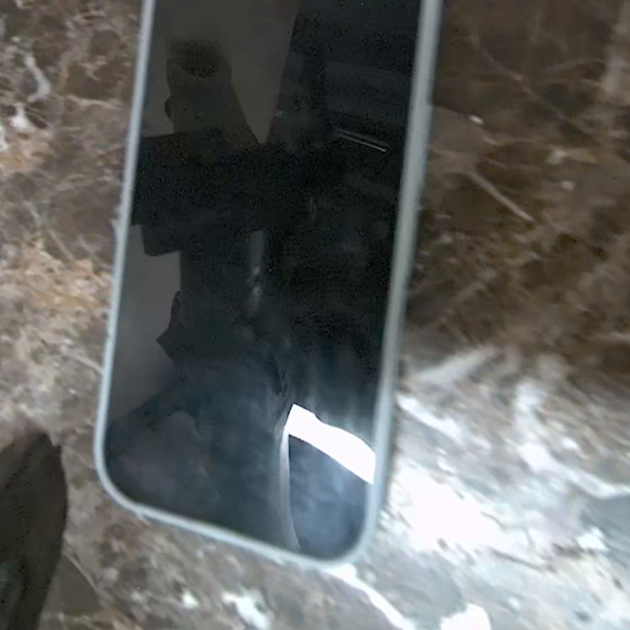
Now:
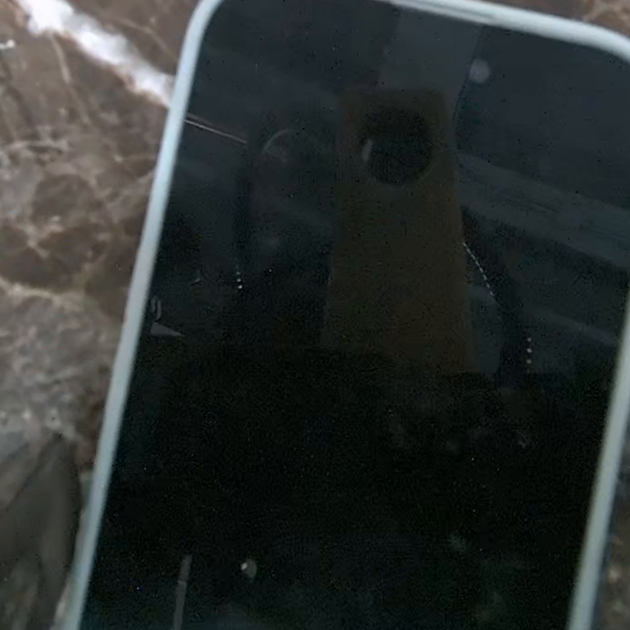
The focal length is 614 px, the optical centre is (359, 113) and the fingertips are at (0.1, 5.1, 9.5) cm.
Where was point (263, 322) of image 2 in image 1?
[215, 100]
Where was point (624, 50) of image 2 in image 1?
out of view
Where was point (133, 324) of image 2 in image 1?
[136, 114]
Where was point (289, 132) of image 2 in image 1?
out of view
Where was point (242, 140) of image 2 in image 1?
out of view
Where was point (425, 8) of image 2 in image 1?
out of view
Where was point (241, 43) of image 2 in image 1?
out of view
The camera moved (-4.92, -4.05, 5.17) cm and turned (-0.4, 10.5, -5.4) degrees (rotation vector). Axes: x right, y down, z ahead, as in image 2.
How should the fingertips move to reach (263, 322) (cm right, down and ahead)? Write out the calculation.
In image 1: (215, 100)
Lens distortion: small
With the camera's turn undone = (215, 100) rotated by (0.4, -10.5, 5.4) degrees = (92, 75)
Parallax in y = 75 − 322 = -247 px
Pixels from centre = 75 − 113 = -38 px
Depth = (focal length × move down − pixels from centre × move ahead) ÷ parallax = (614 × (-4.05) − (-38) × 5.17) ÷ (-247) = (-2486.7 − (-196.46)) ÷ (-247) = -2290.24 ÷ (-247) = 9.3 cm
Right of the camera ≈ -1.5 cm
Down from the camera ≈ 2.9 cm
From the fingertips = (right, down, depth) − fingertips = (-1.5, 2.9, 9.3) − (0.1, 5.1, 9.5) = (-1.6, -2.2, -0.2) cm
Would the fingertips close on that exact spot? no
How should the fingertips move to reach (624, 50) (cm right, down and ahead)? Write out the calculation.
In image 1: out of view, so can't triangulate
Estimated depth ≈ 8.9 cm
Right of the camera = (x − centre x) × depth ÷ focal length = (624 − 359) × 8.9 ÷ 614 = 3.8 cm
Down from the camera = (y − centre y) × depth ÷ focal length = (50 − 113) × 8.9 ÷ 614 = -0.9 cm
From the fingertips = (right, down, depth) − fingertips = (3.8, -0.9, 8.9) − (0.1, 5.1, 9.5) = (3.7, -6.0, -0.6) cm
Would the fingertips close on that exact spot? no
